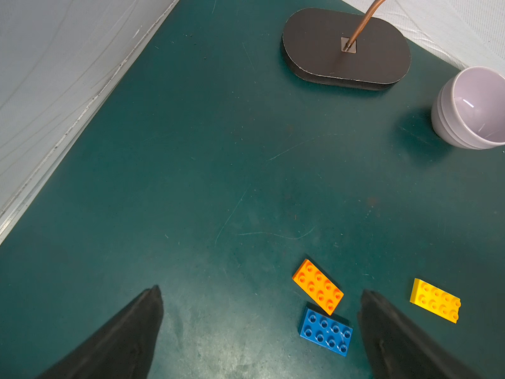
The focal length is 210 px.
**Need to know: does aligning with the orange brick near (316, 285) require a leftward move of the jaws?**
no

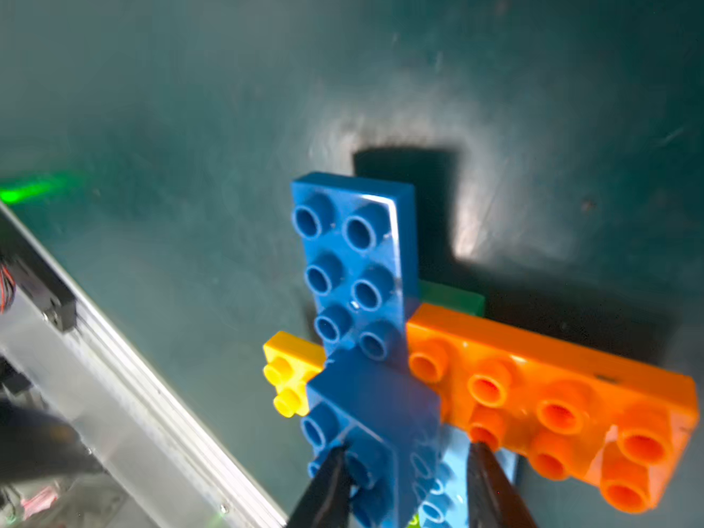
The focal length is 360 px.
**Need to know: does aligning with the small square blue brick near (443, 507) require a leftward move of the jaws?**
no

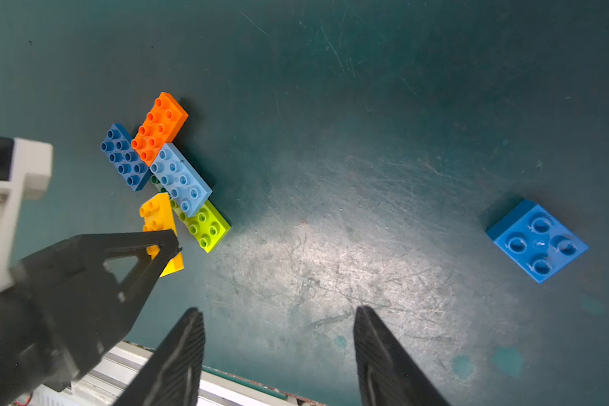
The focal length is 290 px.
**Need to know: does aligning with the small square blue brick near (535, 239) require a leftward move of the jaws?**
no

